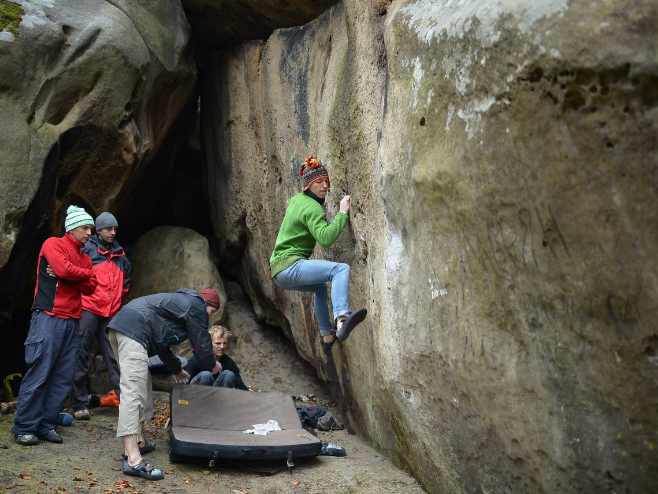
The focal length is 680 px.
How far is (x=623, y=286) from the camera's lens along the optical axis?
11.5 ft

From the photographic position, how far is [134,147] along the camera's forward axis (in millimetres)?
8136

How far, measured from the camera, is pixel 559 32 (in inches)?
137

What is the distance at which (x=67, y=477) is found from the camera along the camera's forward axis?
16.0 feet

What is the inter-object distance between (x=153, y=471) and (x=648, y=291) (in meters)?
3.67

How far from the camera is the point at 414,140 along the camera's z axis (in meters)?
4.55

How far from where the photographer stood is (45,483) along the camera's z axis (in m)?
4.71

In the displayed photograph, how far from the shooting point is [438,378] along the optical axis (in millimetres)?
4650

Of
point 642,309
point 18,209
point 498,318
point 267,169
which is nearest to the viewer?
point 642,309

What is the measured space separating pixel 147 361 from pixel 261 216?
3.92 metres

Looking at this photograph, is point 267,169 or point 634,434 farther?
point 267,169

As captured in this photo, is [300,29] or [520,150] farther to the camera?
[300,29]

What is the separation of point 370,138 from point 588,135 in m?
2.33

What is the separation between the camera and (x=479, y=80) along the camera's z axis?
154 inches

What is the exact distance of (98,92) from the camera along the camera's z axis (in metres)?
7.58

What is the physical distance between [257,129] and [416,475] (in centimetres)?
513

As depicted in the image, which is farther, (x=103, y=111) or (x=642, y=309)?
(x=103, y=111)

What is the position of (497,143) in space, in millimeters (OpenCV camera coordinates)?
(950, -583, 3844)

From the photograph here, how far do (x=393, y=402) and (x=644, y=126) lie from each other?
300 centimetres

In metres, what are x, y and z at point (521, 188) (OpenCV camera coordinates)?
(1.07, -0.33, 3.79)

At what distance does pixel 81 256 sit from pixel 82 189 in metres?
2.23

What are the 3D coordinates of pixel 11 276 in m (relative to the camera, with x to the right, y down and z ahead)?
(-3.40, 0.31, 7.23)

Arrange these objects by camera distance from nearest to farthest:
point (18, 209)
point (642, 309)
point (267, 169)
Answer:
point (642, 309) < point (18, 209) < point (267, 169)
